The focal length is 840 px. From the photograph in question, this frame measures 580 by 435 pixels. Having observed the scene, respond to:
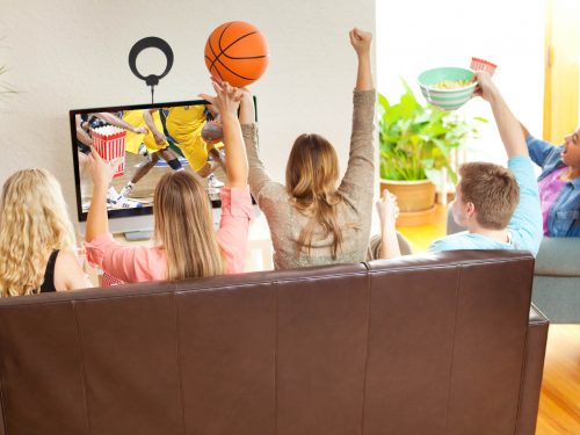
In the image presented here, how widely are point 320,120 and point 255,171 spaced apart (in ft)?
6.62

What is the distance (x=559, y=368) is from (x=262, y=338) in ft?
6.81

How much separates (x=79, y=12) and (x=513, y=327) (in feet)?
9.55

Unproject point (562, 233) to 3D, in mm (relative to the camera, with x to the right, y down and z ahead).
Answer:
(1297, 77, 4012)

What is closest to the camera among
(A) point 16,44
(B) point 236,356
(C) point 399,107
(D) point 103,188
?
(B) point 236,356

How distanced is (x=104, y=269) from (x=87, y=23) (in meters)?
2.22

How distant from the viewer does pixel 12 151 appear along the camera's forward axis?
4.43 m

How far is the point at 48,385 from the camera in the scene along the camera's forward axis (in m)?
2.28

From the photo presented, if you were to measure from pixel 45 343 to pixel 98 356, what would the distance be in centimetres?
14

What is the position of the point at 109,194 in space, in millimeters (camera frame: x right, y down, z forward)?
(-979, -126, 4517)

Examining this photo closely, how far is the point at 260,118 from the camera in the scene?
15.6 ft

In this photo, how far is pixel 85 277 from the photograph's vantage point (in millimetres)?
2687

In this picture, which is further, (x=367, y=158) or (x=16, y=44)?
(x=16, y=44)

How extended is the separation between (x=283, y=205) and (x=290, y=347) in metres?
0.50

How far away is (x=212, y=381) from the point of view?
239 cm

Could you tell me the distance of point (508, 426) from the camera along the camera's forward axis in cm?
270

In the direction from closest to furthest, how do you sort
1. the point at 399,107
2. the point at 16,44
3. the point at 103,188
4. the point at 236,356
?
the point at 236,356, the point at 103,188, the point at 16,44, the point at 399,107

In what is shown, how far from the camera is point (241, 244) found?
264 centimetres

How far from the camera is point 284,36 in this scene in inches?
185

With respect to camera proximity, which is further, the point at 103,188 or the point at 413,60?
the point at 413,60

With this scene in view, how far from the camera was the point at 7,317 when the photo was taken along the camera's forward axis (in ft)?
7.25

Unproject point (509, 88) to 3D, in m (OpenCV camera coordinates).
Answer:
(1.73, -1.02, 6.63)

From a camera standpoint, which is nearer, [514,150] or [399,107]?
[514,150]
